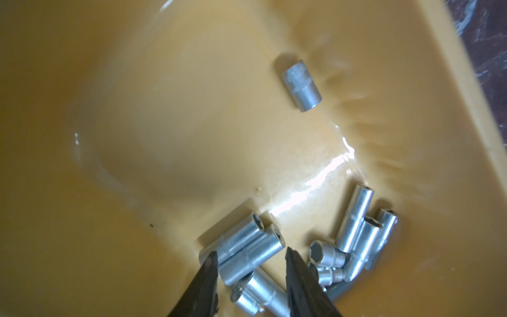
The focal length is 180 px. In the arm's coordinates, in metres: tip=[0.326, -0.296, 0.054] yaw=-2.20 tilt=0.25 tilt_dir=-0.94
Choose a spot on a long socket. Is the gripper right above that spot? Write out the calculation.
Long socket: at (246, 259)
Where the gripper would land: (250, 233)
Offset right in the picture ≈ -0.003 m
Offset up in the picture ≈ -0.017 m
Picture right, in the arm's axes = (cos(yaw), sin(yaw)) = (cos(-2.20), sin(-2.20)) = (-0.589, -0.808)
Picture up, in the arm's axes = (-sin(yaw), cos(yaw)) = (0.808, -0.589)
Move = offset right * picture right + offset up * picture up = -0.003 * (-0.589, -0.808) + (-0.017) * (0.808, -0.589) = (-0.012, 0.012) m
Goal = tip + move = (0.326, -0.296) + (-0.012, 0.012) = (0.314, -0.284) m
Distance to move = sqrt((-0.012)^2 + 0.012^2) = 0.017 m
Lined up (within 0.02 m)? 0.017 < 0.02, so yes
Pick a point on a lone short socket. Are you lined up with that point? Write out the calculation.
Lone short socket: at (301, 87)
Where the gripper would land: (250, 233)
Offset right in the picture ≈ 0.029 m
Offset up in the picture ≈ 0.084 m
Picture right, in the arm's axes = (cos(yaw), sin(yaw)) = (cos(-2.20), sin(-2.20)) = (-0.589, -0.808)
Picture up, in the arm's axes = (-sin(yaw), cos(yaw)) = (0.808, -0.589)
Move = offset right * picture right + offset up * picture up = 0.029 * (-0.589, -0.808) + 0.084 * (0.808, -0.589) = (0.051, -0.073) m
Goal = tip + move = (0.326, -0.296) + (0.051, -0.073) = (0.377, -0.369) m
Distance to move = sqrt(0.051^2 + (-0.073)^2) = 0.089 m
Lined up (within 0.02 m)? 0.089 >= 0.02, so no
